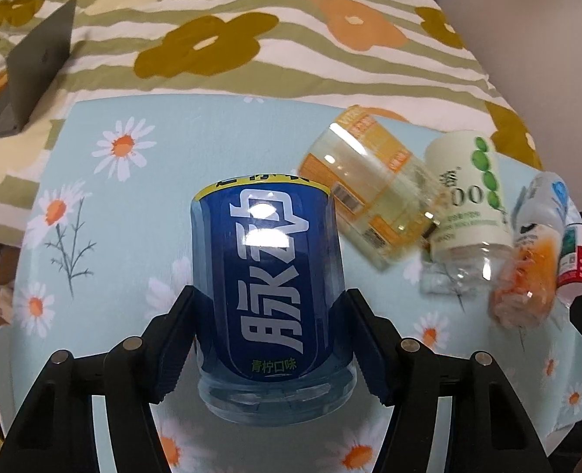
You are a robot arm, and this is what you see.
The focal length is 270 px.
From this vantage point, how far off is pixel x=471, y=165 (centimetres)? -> About 14.2 centimetres.
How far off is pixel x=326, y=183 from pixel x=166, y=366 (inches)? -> Estimated: 4.5 inches.
